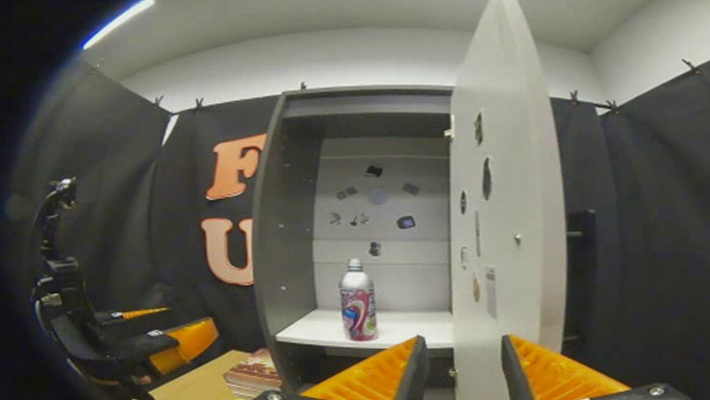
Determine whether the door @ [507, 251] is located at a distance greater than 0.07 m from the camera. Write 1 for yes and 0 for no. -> 1
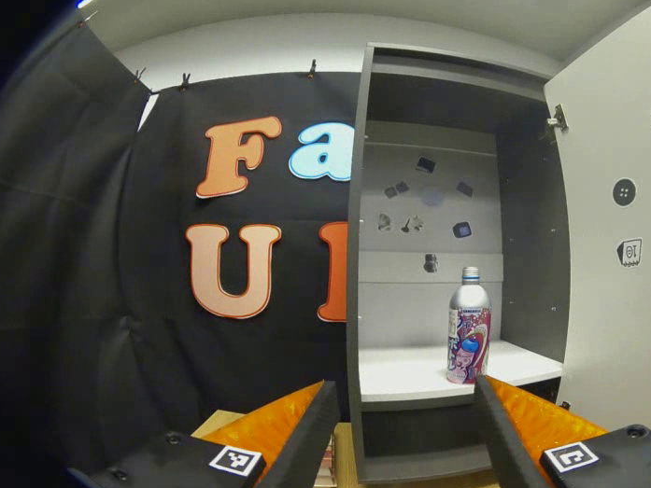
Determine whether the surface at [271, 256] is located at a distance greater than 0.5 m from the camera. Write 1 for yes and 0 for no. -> 1
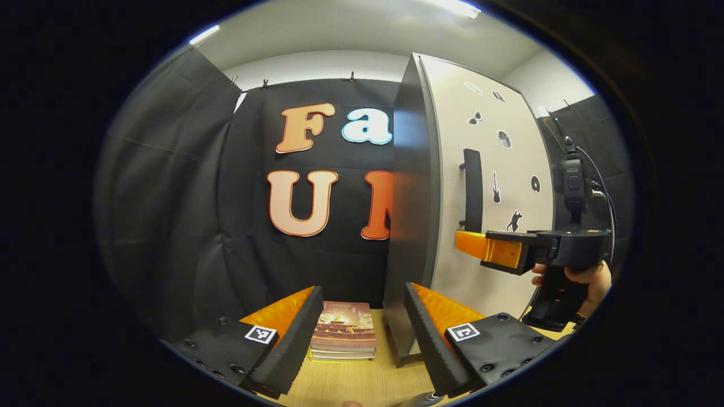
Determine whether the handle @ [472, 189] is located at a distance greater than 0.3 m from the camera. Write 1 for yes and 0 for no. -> 0
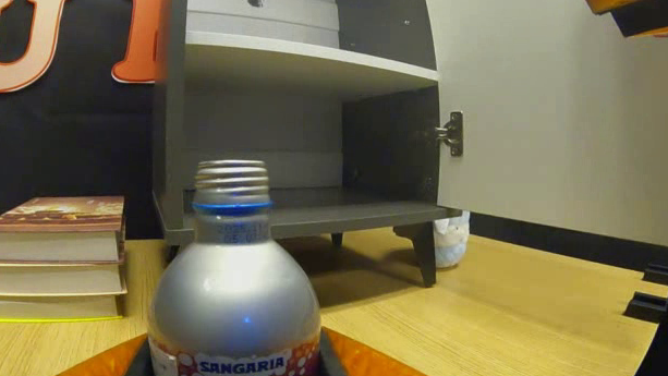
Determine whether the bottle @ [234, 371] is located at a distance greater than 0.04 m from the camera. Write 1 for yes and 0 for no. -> 1
